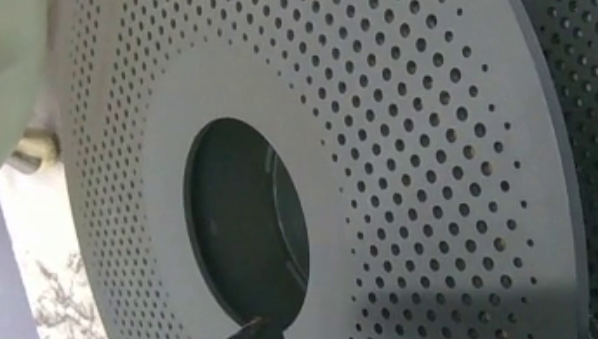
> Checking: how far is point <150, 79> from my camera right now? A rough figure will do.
Depth: 0.21 meters.
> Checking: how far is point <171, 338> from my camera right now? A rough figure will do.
Depth: 0.23 meters.
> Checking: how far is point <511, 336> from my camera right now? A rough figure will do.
Depth: 0.13 meters.
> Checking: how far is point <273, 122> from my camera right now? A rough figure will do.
Depth: 0.17 meters.
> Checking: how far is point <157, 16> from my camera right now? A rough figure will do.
Depth: 0.20 meters.
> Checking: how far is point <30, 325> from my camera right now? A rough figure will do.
Depth: 0.59 meters.
